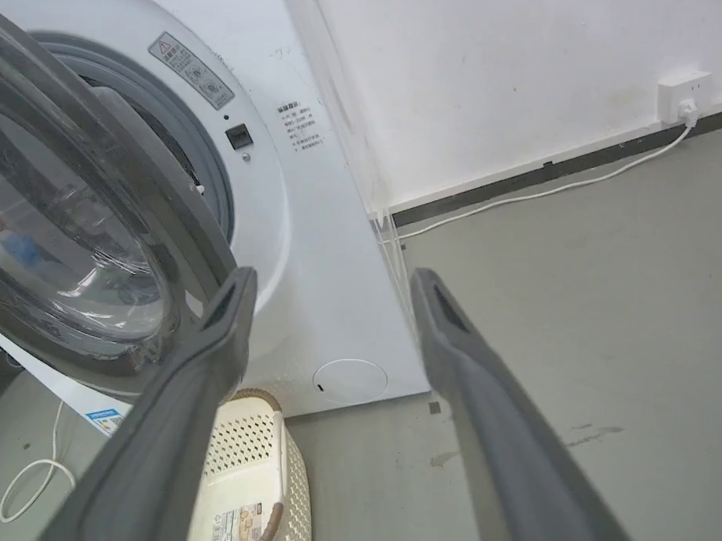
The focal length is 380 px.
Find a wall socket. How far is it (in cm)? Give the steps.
Pixel: (688, 86)
Edges: (657, 97), (711, 97)
Size in the image = 711 - 657 = 54 px
True size ≈ 11.4 cm
Depth = focal length * true size / size in the image = 380 * 11.4 / 54 = 80.2 cm
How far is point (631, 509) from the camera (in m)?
0.410
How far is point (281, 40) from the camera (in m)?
0.327
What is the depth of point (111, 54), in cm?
36.0
